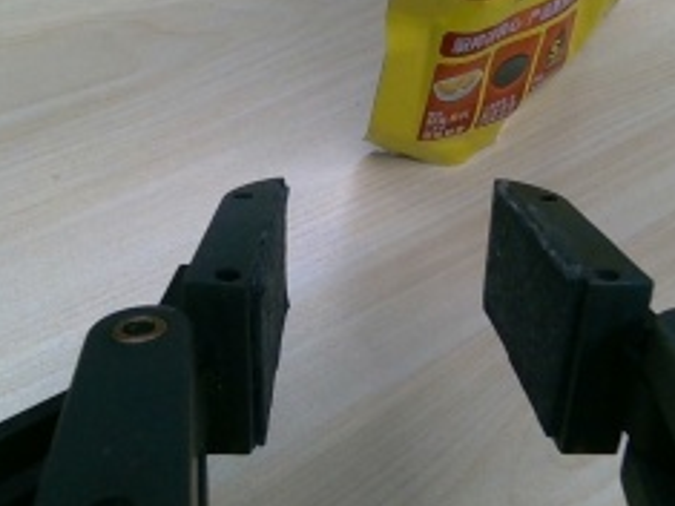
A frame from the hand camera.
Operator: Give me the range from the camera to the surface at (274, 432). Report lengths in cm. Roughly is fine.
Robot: 14 centimetres
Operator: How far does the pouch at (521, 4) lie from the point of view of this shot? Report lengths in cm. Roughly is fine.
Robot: 15 centimetres
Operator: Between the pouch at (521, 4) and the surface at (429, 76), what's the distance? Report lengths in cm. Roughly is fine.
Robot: 3 centimetres
